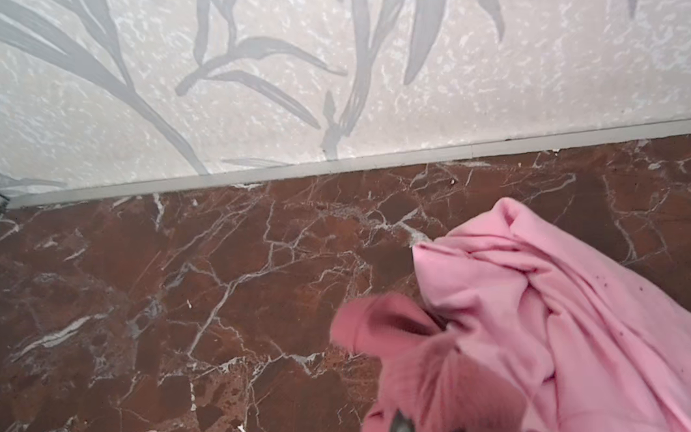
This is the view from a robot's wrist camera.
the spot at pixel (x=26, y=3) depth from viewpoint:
49.1 centimeters.
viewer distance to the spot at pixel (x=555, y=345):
29.0 centimeters.
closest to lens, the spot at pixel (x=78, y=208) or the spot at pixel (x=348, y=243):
The spot at pixel (x=348, y=243).
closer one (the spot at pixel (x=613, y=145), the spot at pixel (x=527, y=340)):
The spot at pixel (x=527, y=340).
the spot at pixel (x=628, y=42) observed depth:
39.0 centimeters.
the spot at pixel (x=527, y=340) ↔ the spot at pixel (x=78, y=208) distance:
67.8 centimeters.
